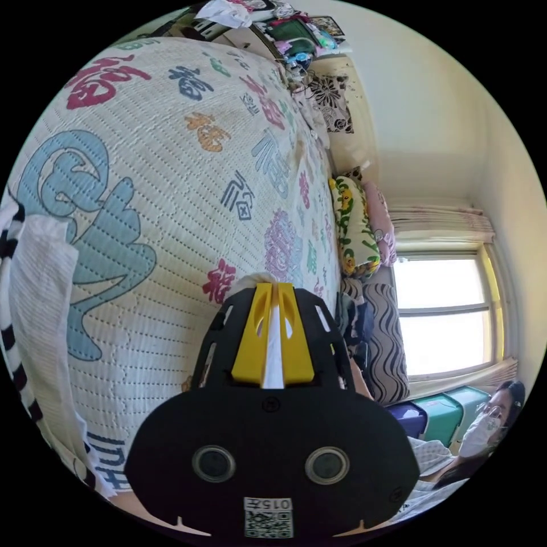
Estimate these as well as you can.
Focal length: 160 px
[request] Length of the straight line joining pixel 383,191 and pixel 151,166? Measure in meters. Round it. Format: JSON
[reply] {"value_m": 3.24}
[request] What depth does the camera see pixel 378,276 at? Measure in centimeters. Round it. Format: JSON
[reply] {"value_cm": 186}
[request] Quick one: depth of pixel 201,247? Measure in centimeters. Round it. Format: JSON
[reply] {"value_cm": 19}
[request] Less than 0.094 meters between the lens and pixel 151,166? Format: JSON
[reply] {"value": false}
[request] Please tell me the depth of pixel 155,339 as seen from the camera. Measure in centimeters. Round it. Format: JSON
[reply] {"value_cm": 13}
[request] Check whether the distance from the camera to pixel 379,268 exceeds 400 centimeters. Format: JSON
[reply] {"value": false}
